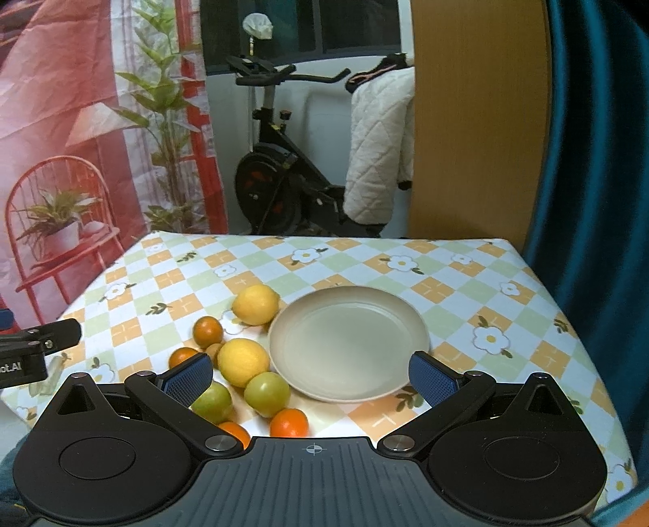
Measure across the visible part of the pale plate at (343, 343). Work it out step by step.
Actual span: about 19.2 cm
Edges: (269, 344), (429, 344)
Span in pixels = 429 - 269 = 160 px
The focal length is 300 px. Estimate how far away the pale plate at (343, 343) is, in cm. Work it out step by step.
Depth = focal length * actual span / span in pixels = 300 * 19.2 / 160 = 36.0 cm
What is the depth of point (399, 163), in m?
0.83
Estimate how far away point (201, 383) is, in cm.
11.5
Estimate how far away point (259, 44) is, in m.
1.34
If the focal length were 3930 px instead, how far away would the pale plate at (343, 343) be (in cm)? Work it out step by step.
Depth = focal length * actual span / span in pixels = 3930 * 19.2 / 160 = 471.6 cm
